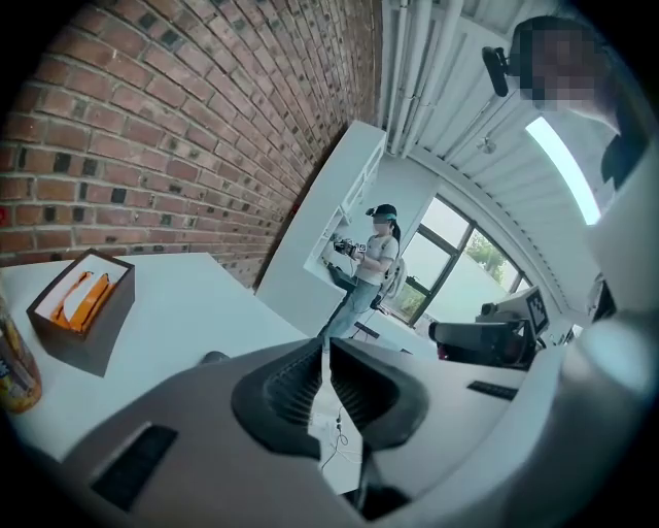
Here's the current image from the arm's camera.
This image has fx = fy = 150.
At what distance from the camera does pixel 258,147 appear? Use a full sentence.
The distance from the camera to pixel 258,147 is 55.0 centimetres.
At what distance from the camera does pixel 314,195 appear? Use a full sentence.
The distance from the camera to pixel 314,195 is 104.0 centimetres.
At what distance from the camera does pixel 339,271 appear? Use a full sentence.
The distance from the camera to pixel 339,271 is 130.4 centimetres.
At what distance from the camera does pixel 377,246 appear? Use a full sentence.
The distance from the camera to pixel 377,246 is 130.8 centimetres.
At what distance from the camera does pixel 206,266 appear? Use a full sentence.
The distance from the camera to pixel 206,266 is 50.0 centimetres.
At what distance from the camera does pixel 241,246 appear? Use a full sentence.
The distance from the camera to pixel 241,246 is 84.1 centimetres.
